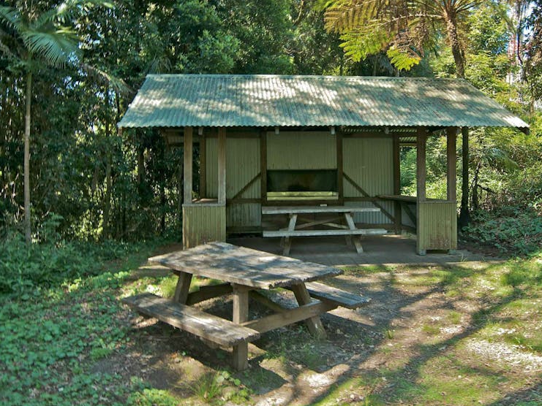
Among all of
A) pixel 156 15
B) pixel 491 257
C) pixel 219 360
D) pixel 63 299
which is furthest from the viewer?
pixel 156 15

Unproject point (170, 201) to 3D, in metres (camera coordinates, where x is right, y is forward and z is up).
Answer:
(-2.79, 12.67, 0.03)

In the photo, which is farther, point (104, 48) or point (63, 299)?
point (104, 48)

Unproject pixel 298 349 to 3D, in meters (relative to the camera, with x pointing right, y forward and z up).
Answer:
(0.28, 4.69, -1.50)

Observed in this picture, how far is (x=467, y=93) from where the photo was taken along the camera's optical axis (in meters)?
10.1

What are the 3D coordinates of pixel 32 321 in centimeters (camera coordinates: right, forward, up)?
(-276, 531, -138)

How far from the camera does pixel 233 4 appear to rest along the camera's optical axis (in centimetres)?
1470

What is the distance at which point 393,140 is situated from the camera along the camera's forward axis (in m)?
11.0

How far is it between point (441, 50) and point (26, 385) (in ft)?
75.8

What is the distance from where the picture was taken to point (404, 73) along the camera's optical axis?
21.9 meters

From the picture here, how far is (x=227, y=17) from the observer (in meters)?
14.7

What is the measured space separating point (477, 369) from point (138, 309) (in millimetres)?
3434

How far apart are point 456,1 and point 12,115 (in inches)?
398

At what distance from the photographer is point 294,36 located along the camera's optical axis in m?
17.0

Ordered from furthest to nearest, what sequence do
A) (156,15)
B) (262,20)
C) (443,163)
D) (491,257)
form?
(443,163) > (262,20) > (156,15) > (491,257)

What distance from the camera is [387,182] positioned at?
1106cm

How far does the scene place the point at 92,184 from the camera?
11086 mm

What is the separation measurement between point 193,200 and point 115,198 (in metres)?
2.55

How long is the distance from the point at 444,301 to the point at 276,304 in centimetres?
244

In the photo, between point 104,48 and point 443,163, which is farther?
point 443,163

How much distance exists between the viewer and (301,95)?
9.77 m

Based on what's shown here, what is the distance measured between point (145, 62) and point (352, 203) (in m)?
6.41

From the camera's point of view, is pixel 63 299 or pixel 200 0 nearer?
pixel 63 299
